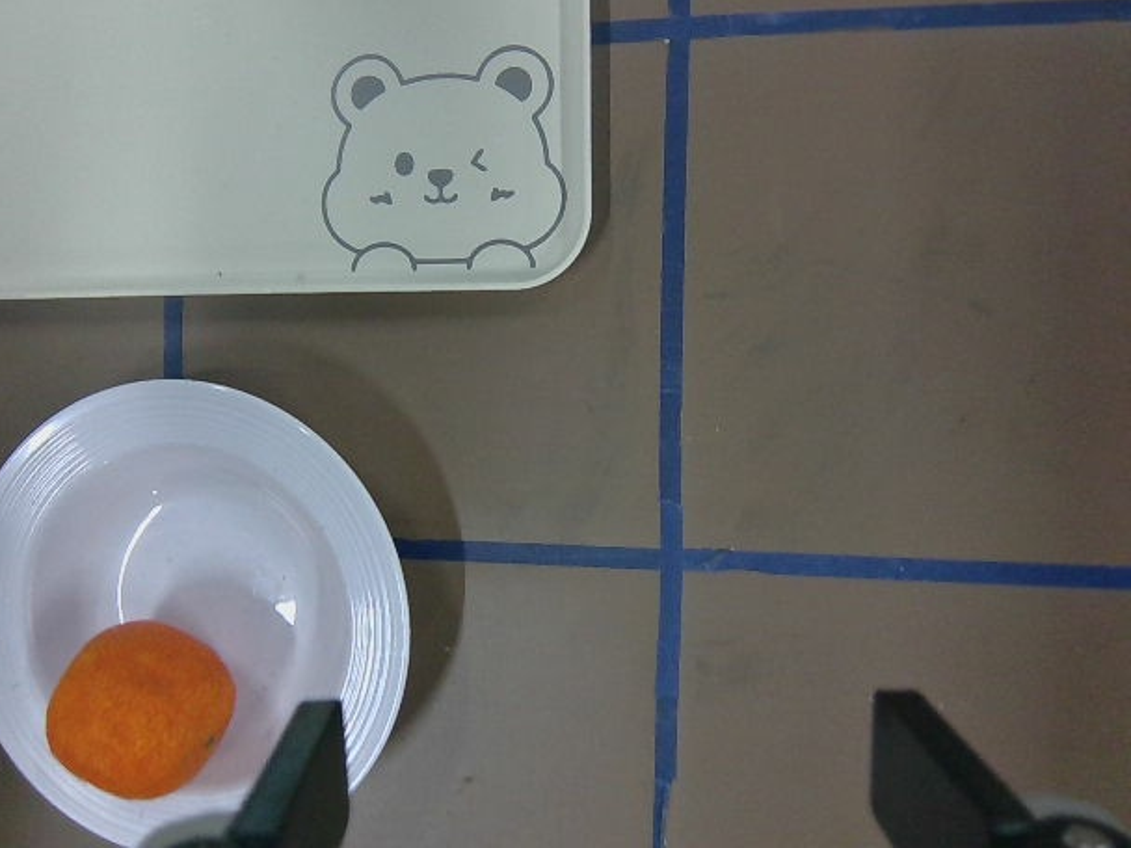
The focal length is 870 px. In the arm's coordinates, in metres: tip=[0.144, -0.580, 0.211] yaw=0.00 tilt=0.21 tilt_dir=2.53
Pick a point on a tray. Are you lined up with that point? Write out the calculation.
Tray: at (170, 123)
Going straight down, the gripper lands at: (657, 529)
Error right in the image ≈ -0.228 m
Error up in the image ≈ 0.198 m
Image right, in the arm's axes = (cos(yaw), sin(yaw)) = (cos(0.00), sin(0.00)) = (1.000, 0.000)
Image up, in the arm's axes = (-sin(yaw), cos(yaw)) = (0.000, 1.000)
Move = error right × image right + error up × image up = -0.228 × (1.000, 0.000) + 0.198 × (0.000, 1.000) = (-0.228, 0.198) m
New position = tip + move = (0.144, -0.580) + (-0.228, 0.198) = (-0.084, -0.382) m
Distance to move = √((-0.228)² + 0.198²) = 0.302 m
Lined up (within 0.02 m)? 0.302 ≥ 0.02, so no
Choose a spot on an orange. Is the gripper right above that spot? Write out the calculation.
Orange: at (140, 707)
Going straight down, the gripper lands at: (657, 529)
Error right in the image ≈ -0.217 m
Error up in the image ≈ -0.067 m
Image right, in the arm's axes = (cos(yaw), sin(yaw)) = (cos(0.00), sin(0.00)) = (1.000, 0.000)
Image up, in the arm's axes = (-sin(yaw), cos(yaw)) = (0.000, 1.000)
Move = error right × image right + error up × image up = -0.217 × (1.000, 0.000) + (-0.067) × (0.000, 1.000) = (-0.217, -0.067) m
New position = tip + move = (0.144, -0.580) + (-0.217, -0.067) = (-0.073, -0.647) m
Distance to move = √((-0.217)² + (-0.067)²) = 0.227 m
Lined up (within 0.02 m)? 0.227 ≥ 0.02, so no
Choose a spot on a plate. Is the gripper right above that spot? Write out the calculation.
Plate: at (177, 503)
Going straight down, the gripper lands at: (657, 529)
Error right in the image ≈ -0.228 m
Error up in the image ≈ 0.015 m
Image right, in the arm's axes = (cos(yaw), sin(yaw)) = (cos(0.00), sin(0.00)) = (1.000, 0.000)
Image up, in the arm's axes = (-sin(yaw), cos(yaw)) = (0.000, 1.000)
Move = error right × image right + error up × image up = -0.228 × (1.000, 0.000) + 0.015 × (0.000, 1.000) = (-0.228, 0.015) m
New position = tip + move = (0.144, -0.580) + (-0.228, 0.015) = (-0.084, -0.565) m
Distance to move = √((-0.228)² + 0.015²) = 0.228 m
Lined up (within 0.02 m)? 0.228 ≥ 0.02, so no
